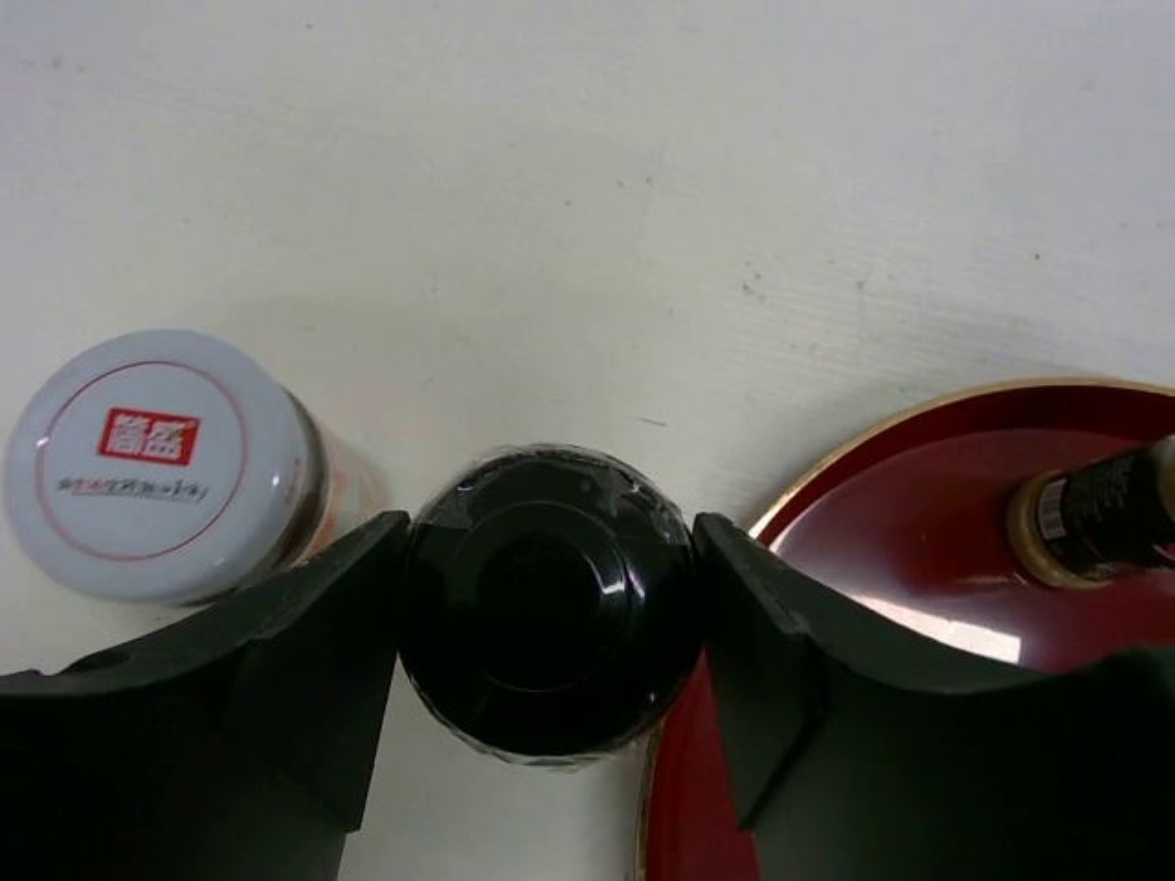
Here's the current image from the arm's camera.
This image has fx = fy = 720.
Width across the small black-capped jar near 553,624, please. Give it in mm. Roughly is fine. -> Around 51 mm
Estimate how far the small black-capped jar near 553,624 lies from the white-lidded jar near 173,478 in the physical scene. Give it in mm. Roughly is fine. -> Around 94 mm
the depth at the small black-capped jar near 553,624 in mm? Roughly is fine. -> Around 114 mm
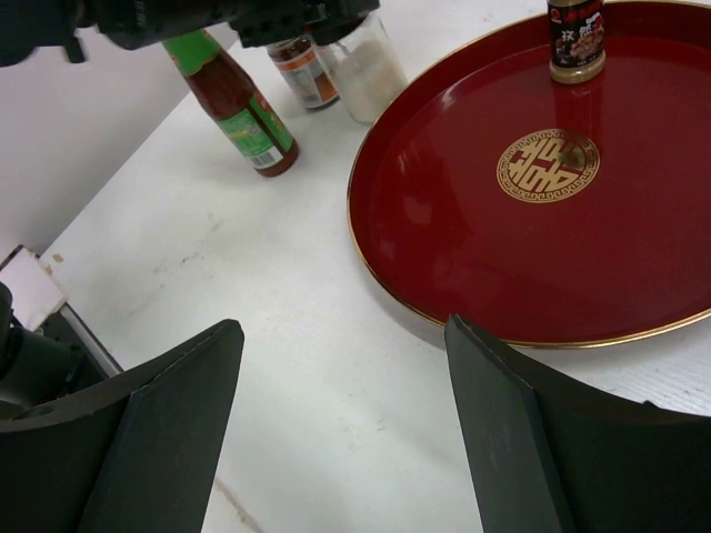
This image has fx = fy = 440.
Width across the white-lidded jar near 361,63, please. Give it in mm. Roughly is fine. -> Around 61 mm
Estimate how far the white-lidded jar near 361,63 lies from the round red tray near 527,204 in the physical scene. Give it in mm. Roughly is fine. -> Around 187 mm
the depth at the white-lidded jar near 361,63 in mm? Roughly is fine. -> Around 374 mm
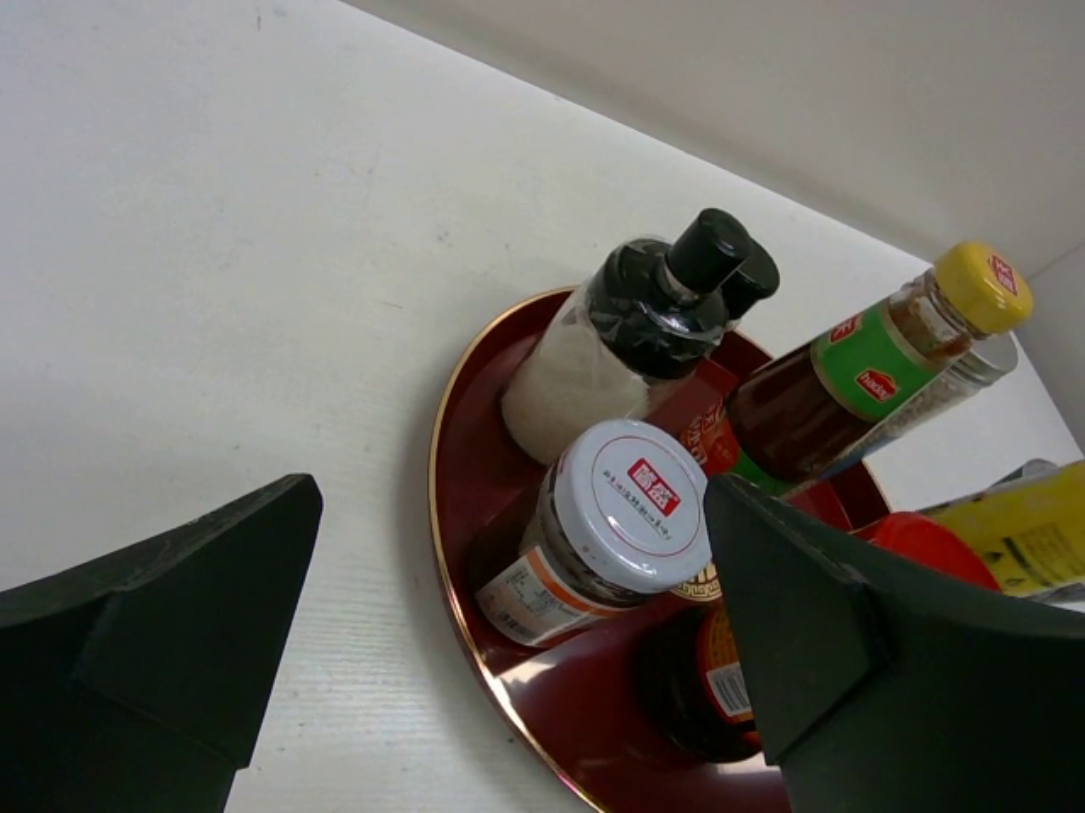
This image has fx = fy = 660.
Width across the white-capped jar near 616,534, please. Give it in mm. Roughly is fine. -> Around 54 mm
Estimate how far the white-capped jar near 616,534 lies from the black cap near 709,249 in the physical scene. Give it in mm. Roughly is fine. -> Around 110 mm
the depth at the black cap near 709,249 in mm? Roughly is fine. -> Around 241 mm
